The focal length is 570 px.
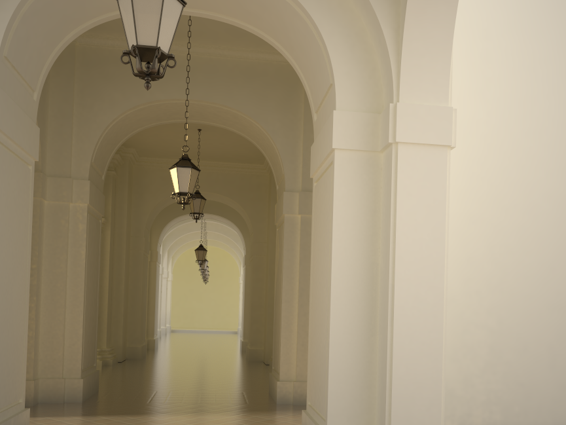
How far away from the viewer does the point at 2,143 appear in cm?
640

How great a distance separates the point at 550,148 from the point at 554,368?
3.15m

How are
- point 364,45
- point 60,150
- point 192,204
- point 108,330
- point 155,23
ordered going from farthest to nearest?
1. point 108,330
2. point 192,204
3. point 60,150
4. point 364,45
5. point 155,23

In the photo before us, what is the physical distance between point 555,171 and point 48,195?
328 inches

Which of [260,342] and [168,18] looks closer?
[168,18]

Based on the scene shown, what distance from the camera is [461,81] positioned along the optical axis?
8420 mm

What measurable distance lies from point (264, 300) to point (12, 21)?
13.8 metres

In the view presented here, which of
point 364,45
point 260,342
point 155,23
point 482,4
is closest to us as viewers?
point 155,23

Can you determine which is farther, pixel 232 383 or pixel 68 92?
pixel 232 383

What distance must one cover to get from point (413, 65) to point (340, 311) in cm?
273

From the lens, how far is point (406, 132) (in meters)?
6.23

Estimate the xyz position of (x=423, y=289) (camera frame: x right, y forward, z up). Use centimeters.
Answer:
(149, 601, -82)

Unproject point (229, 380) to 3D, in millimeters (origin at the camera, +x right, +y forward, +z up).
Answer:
(-1323, 13659, -4090)

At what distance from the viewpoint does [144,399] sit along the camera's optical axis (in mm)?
10476

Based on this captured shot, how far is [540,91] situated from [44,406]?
366 inches

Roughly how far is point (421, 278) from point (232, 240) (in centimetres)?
2742

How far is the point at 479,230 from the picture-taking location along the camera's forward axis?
810 cm

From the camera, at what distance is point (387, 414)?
5785mm

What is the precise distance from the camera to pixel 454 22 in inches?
252

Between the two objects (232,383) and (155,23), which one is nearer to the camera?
(155,23)

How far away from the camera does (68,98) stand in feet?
35.2

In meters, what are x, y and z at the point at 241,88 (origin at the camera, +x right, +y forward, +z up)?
(-0.77, 11.26, 2.30)

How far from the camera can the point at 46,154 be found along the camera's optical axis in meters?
10.5
